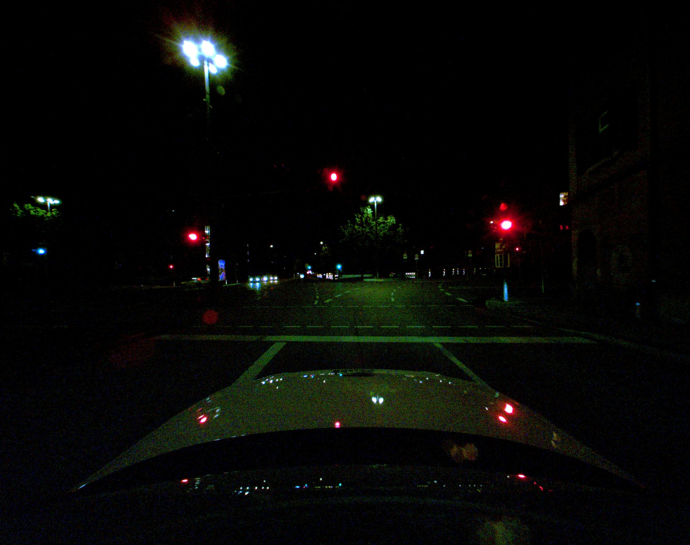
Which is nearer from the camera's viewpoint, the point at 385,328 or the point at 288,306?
the point at 385,328

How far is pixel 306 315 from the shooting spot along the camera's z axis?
9277 mm

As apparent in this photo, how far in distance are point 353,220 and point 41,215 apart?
40.5 meters

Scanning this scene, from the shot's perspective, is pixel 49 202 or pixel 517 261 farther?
pixel 49 202

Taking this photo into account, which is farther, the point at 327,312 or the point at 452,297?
the point at 452,297

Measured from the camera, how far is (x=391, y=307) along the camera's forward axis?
1066 cm

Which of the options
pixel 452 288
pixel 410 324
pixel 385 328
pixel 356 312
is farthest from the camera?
pixel 452 288

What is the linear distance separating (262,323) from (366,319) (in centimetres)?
323

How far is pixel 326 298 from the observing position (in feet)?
49.3

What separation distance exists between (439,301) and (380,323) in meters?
5.89

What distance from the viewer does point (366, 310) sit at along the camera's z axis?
1011 cm

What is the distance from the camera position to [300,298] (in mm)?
15685

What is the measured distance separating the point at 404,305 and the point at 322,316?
4.01m

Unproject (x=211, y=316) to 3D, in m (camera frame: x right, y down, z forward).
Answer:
(-5.06, 1.66, 9.47)

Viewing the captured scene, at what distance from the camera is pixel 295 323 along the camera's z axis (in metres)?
7.77

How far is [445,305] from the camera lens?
10.9 m

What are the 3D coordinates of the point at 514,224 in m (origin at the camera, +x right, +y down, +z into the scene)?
(18.45, -5.11, 28.95)

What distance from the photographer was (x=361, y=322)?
768 cm

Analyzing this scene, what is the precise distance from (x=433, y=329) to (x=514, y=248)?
91.9 feet

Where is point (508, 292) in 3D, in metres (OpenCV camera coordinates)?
(9.18, 1.24, 14.93)

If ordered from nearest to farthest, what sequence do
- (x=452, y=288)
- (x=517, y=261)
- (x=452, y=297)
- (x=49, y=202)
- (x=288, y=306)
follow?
(x=288, y=306) → (x=452, y=297) → (x=452, y=288) → (x=517, y=261) → (x=49, y=202)

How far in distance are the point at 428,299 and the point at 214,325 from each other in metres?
9.91

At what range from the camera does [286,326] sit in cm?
734
